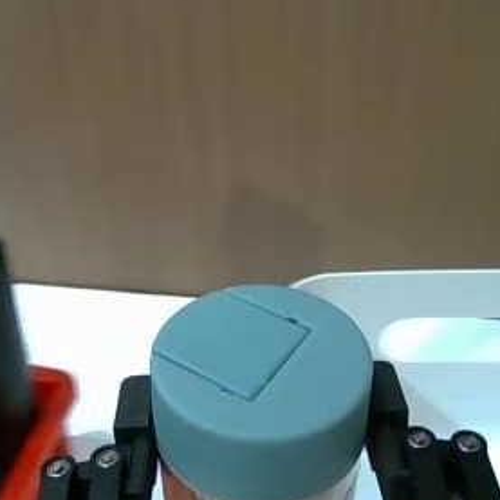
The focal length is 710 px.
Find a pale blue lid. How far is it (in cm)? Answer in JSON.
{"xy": [259, 367], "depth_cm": 13.9}
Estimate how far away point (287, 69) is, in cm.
44.8
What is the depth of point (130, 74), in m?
0.470
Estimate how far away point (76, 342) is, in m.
0.515
